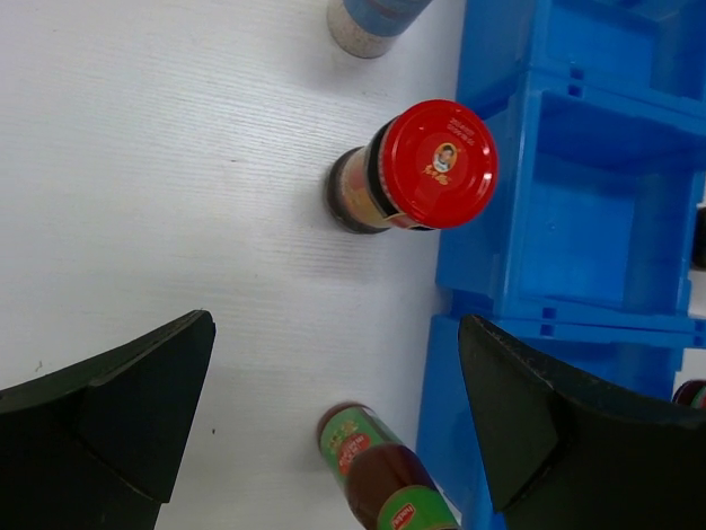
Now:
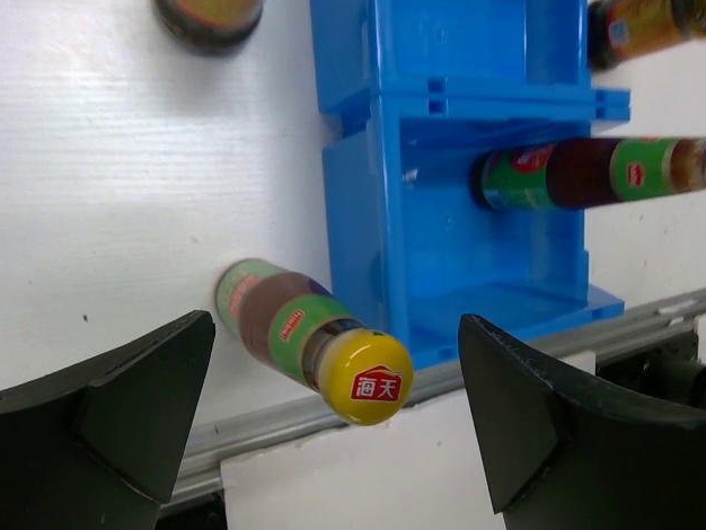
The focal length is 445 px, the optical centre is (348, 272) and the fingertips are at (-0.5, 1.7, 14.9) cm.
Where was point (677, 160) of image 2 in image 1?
out of view
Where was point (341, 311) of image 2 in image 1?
[446, 517]
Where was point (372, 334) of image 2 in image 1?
out of view
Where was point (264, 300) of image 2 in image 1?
[376, 475]
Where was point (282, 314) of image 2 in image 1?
[394, 500]
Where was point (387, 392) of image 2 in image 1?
out of view
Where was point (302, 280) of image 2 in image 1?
[410, 461]
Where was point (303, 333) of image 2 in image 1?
out of view
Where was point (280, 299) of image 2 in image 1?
[392, 481]
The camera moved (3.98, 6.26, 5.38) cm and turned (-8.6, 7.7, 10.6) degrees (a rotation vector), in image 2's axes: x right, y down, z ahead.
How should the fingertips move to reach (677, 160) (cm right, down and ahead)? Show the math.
Same point in image 1: out of view, so can't triangulate
Depth ~ 24.8 cm
Right of the camera ~ 18.6 cm
Down from the camera ~ -6.3 cm
From the fingertips = (right, down, depth) - fingertips = (18.6, -6.3, 24.8) - (-0.5, 1.7, 14.9) = (19.1, -8.0, 9.9) cm
Between the fingers? no
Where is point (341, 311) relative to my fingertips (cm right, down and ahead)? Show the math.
Same point in image 1: (446, 517)
Lens distortion: small
Without the rotation = (446, 517) rotated by (8.6, -7.7, -10.6) degrees = (414, 417)
Disparity in y = 417 - 311 = 106 px
Pixels from centre = 417 - 272 = 145 px
Depth = (focal length * move down - pixels from centre * move ahead) / disparity = (445 * 6.26 - 145 * 5.38) / 106 = (2785.7 - 780.1) / 106 = 2005.6 / 106 = 18.9 cm
Right of the camera = (x - centre x) * depth / focal length = (341 - 348) * 18.9 / 445 = -0.3 cm
Down from the camera = (y - centre y) * depth / focal length = (311 - 272) * 18.9 / 445 = 1.7 cm
From the fingertips = (right, down, depth) - fingertips = (-0.3, 1.7, 18.9) - (-0.5, 1.7, 14.9) = (0.2, 0.0, 4.0) cm
Between the fingers? no
